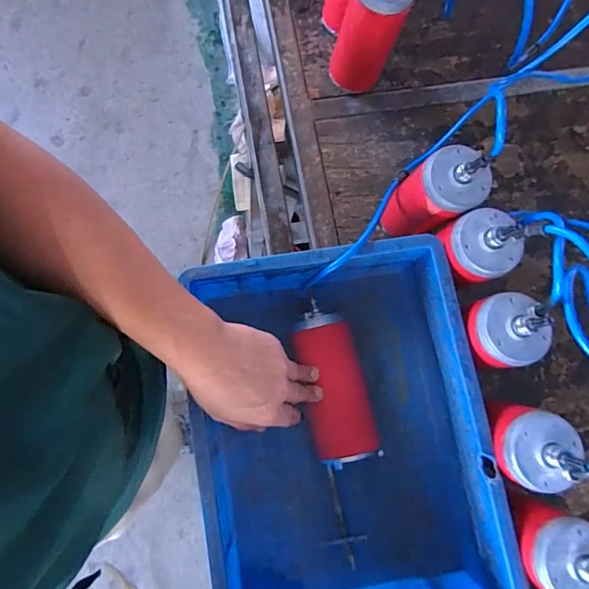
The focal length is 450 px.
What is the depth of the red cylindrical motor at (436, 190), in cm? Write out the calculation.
Edge pixels: (380, 221), (490, 164)
Actual size ≈ 15.0 cm
Size in pixels = √((490 − 380)² + (221 − 164)²) = 124 px
Depth = focal length × actual size / size in pixels = 450 × 15.0 / 124 = 54.4 cm
